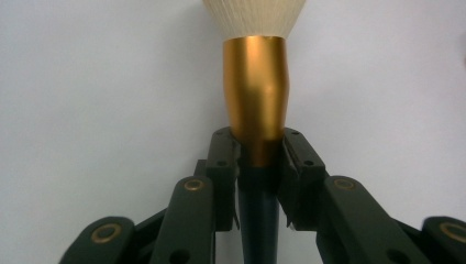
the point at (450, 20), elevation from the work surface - 0cm
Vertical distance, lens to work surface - 12cm
